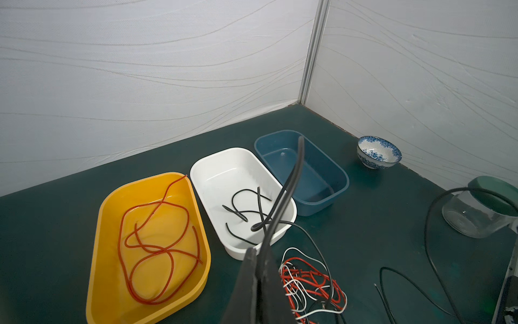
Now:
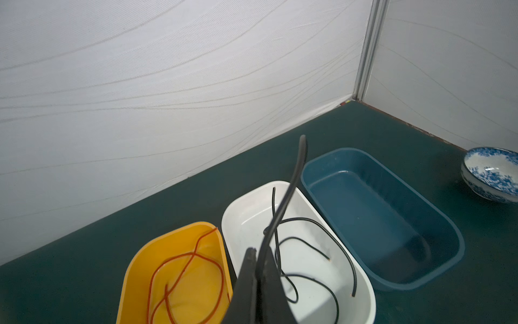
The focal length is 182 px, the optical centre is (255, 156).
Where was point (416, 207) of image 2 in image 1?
[327, 167]
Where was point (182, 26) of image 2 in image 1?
[167, 13]
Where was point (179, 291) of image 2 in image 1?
[148, 228]
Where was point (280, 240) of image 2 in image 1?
[236, 191]
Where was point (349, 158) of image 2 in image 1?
[290, 138]
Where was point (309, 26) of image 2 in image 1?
[266, 37]
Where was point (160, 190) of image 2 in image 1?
[124, 158]
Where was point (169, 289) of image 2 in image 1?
[138, 227]
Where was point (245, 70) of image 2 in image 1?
[215, 61]
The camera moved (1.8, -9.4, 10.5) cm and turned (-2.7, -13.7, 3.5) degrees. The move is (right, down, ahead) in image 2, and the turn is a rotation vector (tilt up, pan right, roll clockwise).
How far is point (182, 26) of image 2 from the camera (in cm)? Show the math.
Same point in image 1: (167, 13)
Lens distortion: small, but non-square pixels can throw off triangulation
Depth by eye ≈ 34.5 cm
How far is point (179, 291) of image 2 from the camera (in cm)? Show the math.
Same point in image 1: (148, 228)
Lens distortion: small, but non-square pixels can throw off triangulation
Depth by eye ≈ 32.6 cm
